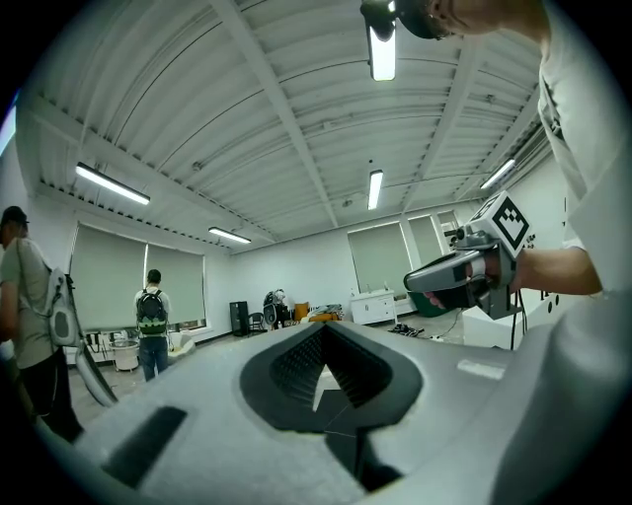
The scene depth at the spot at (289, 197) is 9.0 ft.
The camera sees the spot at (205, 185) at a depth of 6.2 ft.
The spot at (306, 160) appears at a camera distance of 5.5 ft.
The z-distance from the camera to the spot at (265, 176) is 6.7 ft.
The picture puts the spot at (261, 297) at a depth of 14.3 ft.
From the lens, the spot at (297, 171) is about 6.9 ft away.
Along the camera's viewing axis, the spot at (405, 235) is 12.6 ft out.
